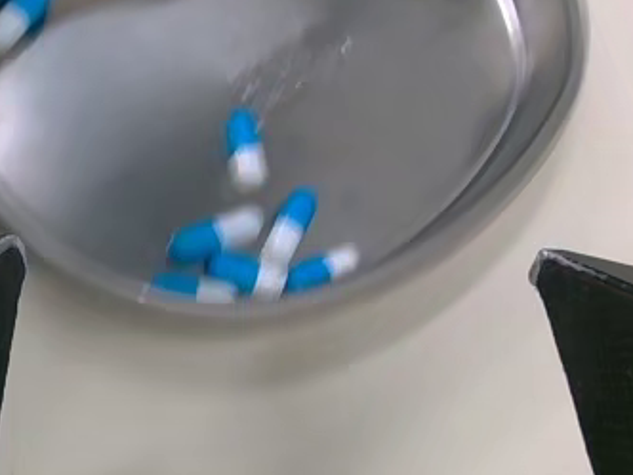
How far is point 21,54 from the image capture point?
0.17 metres

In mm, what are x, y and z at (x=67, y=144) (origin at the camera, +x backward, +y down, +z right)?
(-169, -22, -59)

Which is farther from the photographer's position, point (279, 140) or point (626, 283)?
point (279, 140)

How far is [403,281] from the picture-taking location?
17.0cm

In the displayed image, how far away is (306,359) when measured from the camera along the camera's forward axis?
175 mm

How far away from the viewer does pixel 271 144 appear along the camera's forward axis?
0.619ft

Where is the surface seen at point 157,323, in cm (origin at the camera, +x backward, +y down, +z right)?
(-16.4, 1.9, -3.6)

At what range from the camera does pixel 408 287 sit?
0.627ft

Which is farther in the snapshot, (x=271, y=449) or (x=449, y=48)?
(x=449, y=48)

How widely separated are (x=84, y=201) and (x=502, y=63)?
12.7 centimetres

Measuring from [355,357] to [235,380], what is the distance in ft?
0.10

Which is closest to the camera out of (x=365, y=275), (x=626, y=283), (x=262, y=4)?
(x=626, y=283)

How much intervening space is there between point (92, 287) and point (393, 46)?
116 millimetres

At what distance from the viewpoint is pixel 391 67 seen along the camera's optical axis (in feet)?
0.69

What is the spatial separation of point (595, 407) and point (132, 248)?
0.10m

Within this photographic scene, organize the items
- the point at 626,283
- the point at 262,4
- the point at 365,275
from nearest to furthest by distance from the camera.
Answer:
the point at 626,283, the point at 365,275, the point at 262,4

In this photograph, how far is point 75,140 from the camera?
17.0cm

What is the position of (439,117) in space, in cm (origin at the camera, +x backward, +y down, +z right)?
(-20.9, -3.3, 3.3)

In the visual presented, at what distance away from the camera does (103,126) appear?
174 mm

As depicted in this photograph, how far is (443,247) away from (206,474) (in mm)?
72

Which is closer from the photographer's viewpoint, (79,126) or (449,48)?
(79,126)

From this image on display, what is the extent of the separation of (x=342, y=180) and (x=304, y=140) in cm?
1.4

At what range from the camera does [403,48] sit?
0.701 ft
